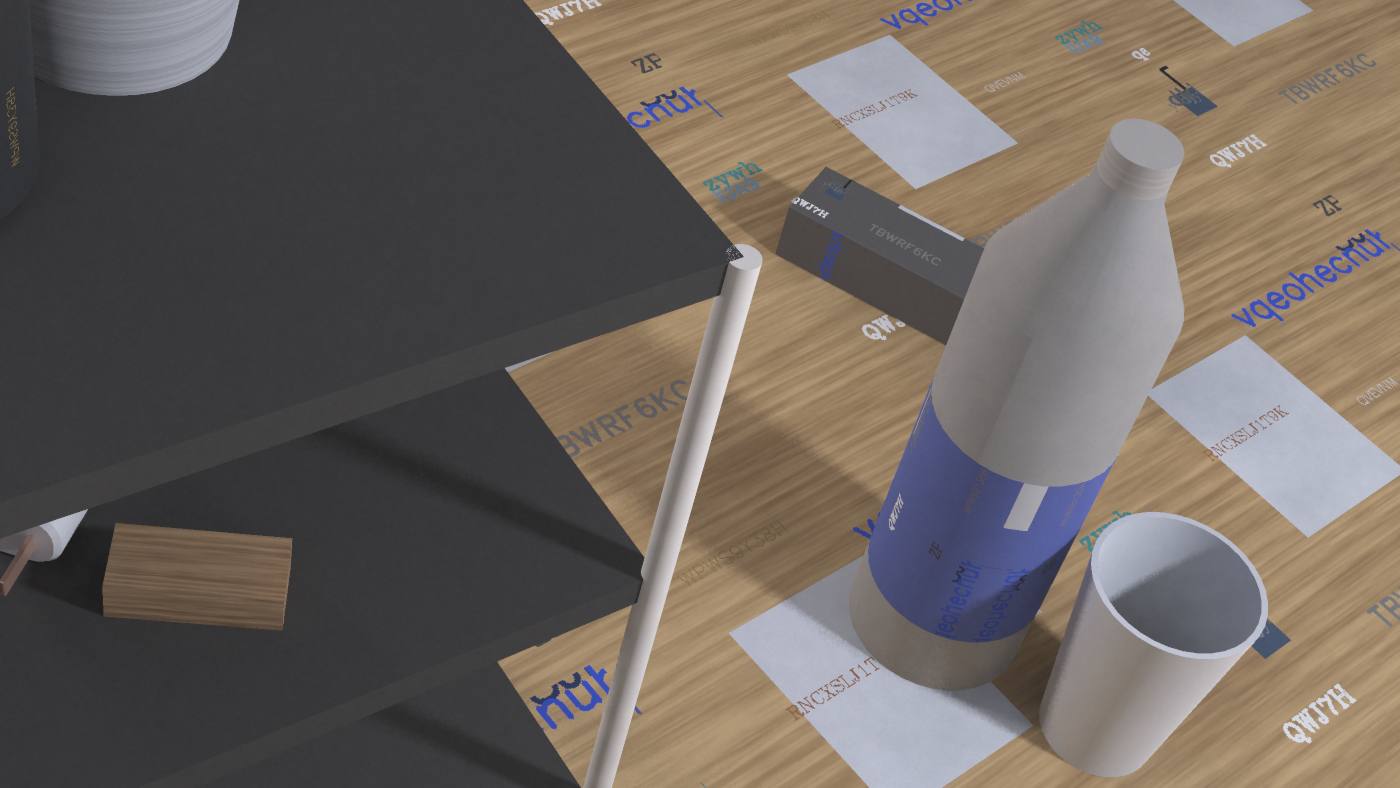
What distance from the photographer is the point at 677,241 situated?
532 mm

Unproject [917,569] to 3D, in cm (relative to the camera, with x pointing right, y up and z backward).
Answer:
(10.0, -8.1, -93.3)

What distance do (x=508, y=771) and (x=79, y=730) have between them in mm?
208

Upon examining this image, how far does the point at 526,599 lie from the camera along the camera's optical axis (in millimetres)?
615

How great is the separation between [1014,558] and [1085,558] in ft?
0.531

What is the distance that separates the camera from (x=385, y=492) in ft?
2.077

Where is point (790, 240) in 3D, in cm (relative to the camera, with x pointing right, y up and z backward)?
(5.2, 8.8, -116.0)

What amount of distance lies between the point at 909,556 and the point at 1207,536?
0.448 feet

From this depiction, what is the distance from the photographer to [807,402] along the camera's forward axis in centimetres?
109.7

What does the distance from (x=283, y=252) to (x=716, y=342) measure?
0.120 m

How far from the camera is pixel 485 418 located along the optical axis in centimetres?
66.2

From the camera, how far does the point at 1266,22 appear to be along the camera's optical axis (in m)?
1.435

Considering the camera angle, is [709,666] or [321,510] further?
[709,666]

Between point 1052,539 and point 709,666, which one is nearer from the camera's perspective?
point 1052,539

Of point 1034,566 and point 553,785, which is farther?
point 1034,566

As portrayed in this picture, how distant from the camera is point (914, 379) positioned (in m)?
1.124

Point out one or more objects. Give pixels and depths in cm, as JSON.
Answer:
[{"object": "cup", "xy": [1131, 674], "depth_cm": 89.5}]

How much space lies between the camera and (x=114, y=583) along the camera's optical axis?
1.885 ft
